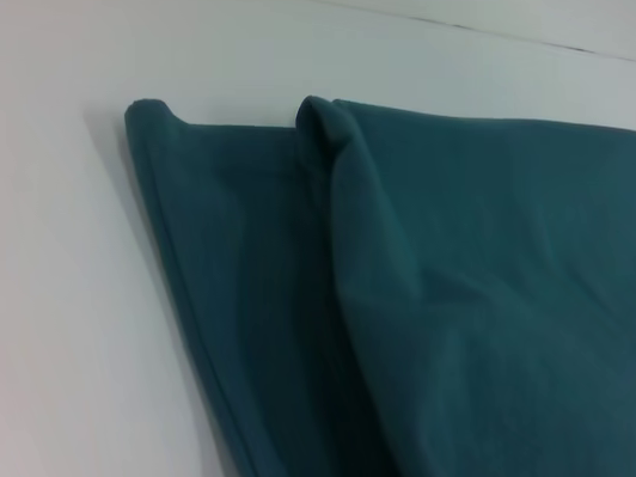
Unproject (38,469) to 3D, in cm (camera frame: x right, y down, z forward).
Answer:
(-7.1, 5.8, 18.3)

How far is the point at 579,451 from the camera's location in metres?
0.253

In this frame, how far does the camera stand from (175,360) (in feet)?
0.722

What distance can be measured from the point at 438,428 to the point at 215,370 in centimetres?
7.3

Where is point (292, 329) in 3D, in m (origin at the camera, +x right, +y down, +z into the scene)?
(-0.009, 0.030, 0.242)

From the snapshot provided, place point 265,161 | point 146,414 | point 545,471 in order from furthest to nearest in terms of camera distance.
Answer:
point 265,161 > point 545,471 > point 146,414

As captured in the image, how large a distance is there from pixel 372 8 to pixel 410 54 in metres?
0.037

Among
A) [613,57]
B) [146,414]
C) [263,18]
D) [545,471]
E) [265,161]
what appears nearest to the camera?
[146,414]

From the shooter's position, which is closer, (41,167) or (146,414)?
(146,414)

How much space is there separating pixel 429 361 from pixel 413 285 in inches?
1.28

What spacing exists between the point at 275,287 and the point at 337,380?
0.039 metres

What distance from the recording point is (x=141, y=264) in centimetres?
23.6

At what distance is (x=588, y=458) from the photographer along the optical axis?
25.3 cm

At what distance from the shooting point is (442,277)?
0.919 ft

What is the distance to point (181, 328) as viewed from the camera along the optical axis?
0.228 m

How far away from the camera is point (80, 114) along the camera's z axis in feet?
0.869

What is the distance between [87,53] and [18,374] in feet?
0.466

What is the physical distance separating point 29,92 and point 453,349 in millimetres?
175

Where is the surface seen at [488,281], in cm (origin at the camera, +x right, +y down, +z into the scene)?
(6.8, 1.7, 29.5)

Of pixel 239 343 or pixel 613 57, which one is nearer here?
pixel 239 343

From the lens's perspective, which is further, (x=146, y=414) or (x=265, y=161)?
(x=265, y=161)

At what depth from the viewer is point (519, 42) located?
474 millimetres

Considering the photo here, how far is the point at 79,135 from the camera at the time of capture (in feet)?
0.848
